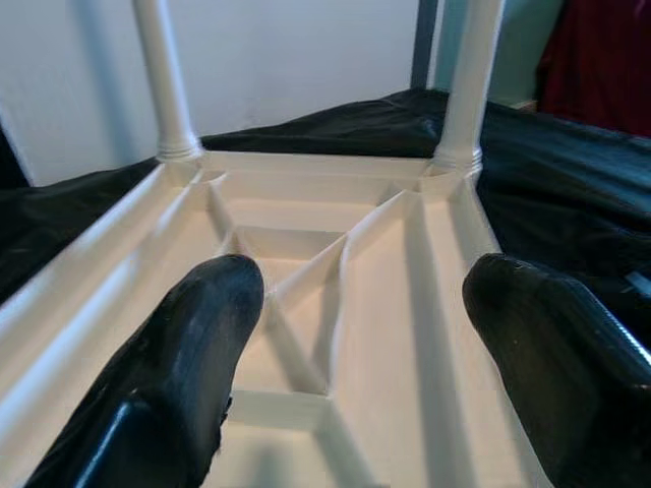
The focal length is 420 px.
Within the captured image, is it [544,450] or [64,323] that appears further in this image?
[64,323]

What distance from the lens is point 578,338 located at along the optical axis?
65 mm

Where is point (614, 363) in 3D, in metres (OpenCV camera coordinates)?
(0.041, 0.018, 0.061)

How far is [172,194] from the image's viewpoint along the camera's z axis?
0.391 metres

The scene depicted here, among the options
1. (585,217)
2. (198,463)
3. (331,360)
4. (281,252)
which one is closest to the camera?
(198,463)

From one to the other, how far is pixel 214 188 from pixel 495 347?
0.329 metres

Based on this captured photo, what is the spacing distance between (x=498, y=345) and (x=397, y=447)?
114 millimetres

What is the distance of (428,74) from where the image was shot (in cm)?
89.2

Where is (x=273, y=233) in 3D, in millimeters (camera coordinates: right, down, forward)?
(-46, -6, 315)

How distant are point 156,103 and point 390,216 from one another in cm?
24.2

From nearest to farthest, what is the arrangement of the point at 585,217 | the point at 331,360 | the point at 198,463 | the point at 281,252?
the point at 198,463, the point at 331,360, the point at 281,252, the point at 585,217

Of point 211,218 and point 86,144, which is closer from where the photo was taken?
point 211,218

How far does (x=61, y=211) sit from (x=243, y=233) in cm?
22.4

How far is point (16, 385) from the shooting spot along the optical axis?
206 millimetres

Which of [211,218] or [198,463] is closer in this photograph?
[198,463]

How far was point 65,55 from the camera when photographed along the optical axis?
1.476 ft

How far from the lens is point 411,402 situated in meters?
0.201

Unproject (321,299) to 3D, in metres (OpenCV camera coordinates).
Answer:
(-0.008, 0.037, 0.267)

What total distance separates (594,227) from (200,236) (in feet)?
1.194

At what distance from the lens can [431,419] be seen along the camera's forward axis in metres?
0.192

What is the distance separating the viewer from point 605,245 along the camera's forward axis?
0.377m

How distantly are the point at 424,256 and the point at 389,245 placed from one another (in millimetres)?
31

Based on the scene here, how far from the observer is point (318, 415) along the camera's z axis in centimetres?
19.1
